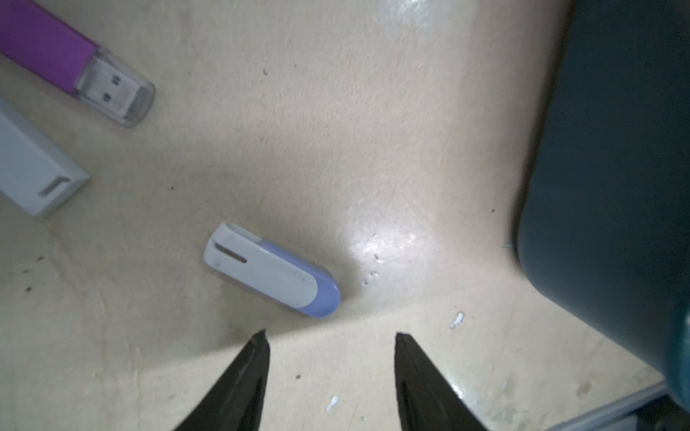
Q1. Find the left/right offset of the purple drive at column 74, row 63 relative to the tips of the gripper.
1: 8.0 centimetres right
2: 8.0 centimetres left
A1. 2

Q2. Which is nearer to the fingers' tips: the white-and-lavender flash drive at column 271, row 270 or the box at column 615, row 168?
1: the white-and-lavender flash drive
2: the box
A2. 1

Q3. How far does the hand need to go straight ahead to be even with the purple drive at column 74, row 63?
1: 5.2 centimetres
2: 3.4 centimetres
3: 2.2 centimetres
A3. 3

